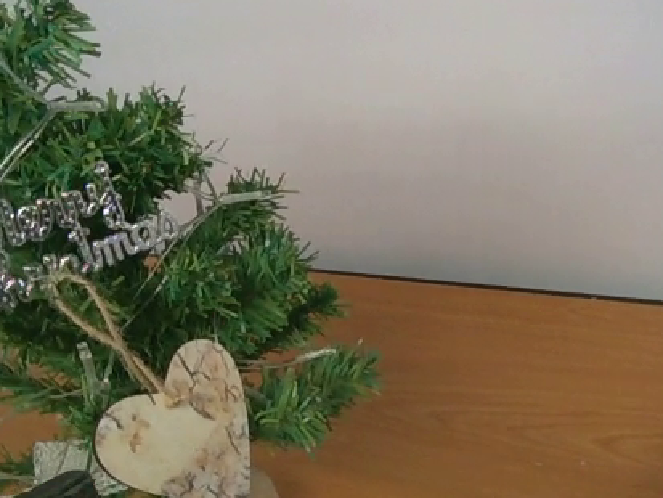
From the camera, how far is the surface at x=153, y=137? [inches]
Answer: It's 12 inches away.
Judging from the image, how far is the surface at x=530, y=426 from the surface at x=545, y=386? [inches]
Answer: About 2 inches.
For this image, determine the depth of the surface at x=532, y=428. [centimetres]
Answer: That's 52 centimetres.
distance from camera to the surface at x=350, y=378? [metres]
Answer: About 0.37 metres.
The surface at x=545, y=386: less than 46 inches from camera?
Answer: yes
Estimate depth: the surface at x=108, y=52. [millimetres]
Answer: Roughly 785 millimetres.
